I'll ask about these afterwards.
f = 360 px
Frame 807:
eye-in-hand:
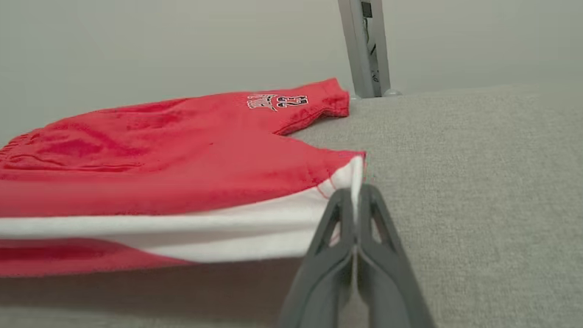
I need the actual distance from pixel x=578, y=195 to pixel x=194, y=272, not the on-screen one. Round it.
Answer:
It comes to 22 centimeters.
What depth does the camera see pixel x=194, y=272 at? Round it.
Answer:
Roughly 20 centimeters from the viewpoint.
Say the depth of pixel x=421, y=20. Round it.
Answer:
I'd estimate 56 centimeters.
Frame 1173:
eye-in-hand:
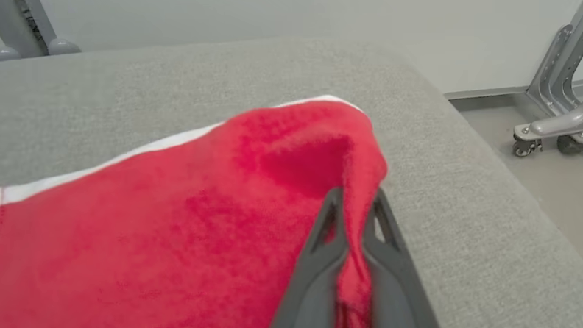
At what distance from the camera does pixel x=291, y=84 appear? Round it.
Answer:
Close to 30 centimeters.
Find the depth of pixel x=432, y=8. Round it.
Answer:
About 63 centimeters.
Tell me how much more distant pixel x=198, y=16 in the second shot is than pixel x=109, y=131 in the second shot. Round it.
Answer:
Roughly 34 centimeters farther from the camera.
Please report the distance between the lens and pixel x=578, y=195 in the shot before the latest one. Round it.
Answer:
Close to 18 centimeters.
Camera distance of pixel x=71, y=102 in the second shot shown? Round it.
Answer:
Estimated at 27 centimeters.
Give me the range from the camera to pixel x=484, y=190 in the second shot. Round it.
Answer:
Estimated at 22 centimeters.
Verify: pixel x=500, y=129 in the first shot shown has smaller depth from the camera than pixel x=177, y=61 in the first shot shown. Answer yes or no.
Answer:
Yes.
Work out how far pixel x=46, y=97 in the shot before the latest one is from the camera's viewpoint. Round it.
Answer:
I'd say 85 centimeters.
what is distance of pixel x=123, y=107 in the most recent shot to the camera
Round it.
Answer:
Its depth is about 27 centimeters.
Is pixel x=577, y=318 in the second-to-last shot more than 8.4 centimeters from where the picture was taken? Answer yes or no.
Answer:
Yes.
